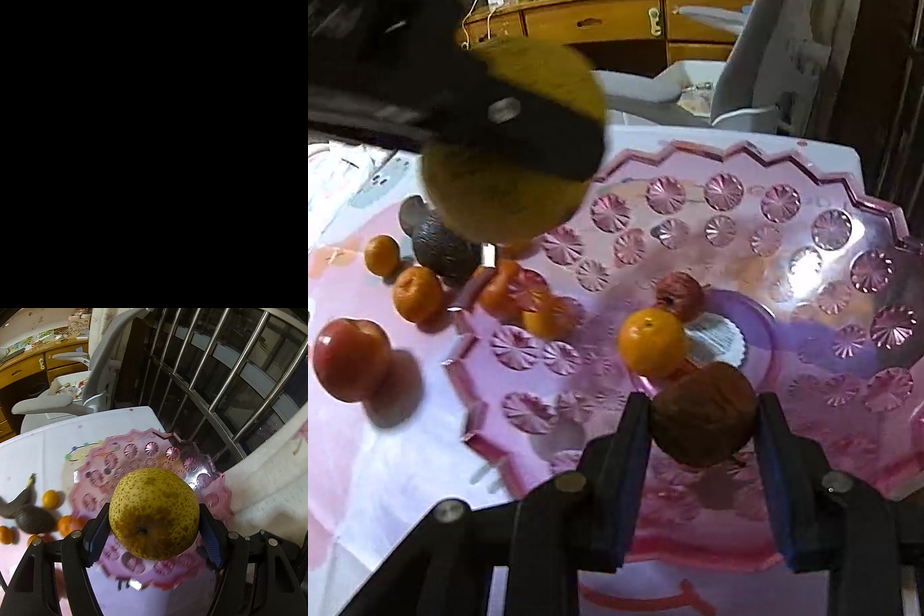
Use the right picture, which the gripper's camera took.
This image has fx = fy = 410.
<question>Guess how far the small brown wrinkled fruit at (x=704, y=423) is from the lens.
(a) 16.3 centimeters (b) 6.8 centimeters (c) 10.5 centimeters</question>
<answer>(c) 10.5 centimeters</answer>
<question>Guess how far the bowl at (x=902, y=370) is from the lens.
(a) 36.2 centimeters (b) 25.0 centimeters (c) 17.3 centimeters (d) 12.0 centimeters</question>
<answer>(c) 17.3 centimeters</answer>
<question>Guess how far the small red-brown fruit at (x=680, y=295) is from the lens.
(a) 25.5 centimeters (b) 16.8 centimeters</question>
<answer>(a) 25.5 centimeters</answer>
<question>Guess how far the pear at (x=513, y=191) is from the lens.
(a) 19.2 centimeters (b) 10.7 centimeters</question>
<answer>(b) 10.7 centimeters</answer>
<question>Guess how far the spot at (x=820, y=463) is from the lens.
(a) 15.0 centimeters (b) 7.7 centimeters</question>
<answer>(b) 7.7 centimeters</answer>
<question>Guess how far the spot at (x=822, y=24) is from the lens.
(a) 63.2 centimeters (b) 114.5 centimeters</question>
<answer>(a) 63.2 centimeters</answer>
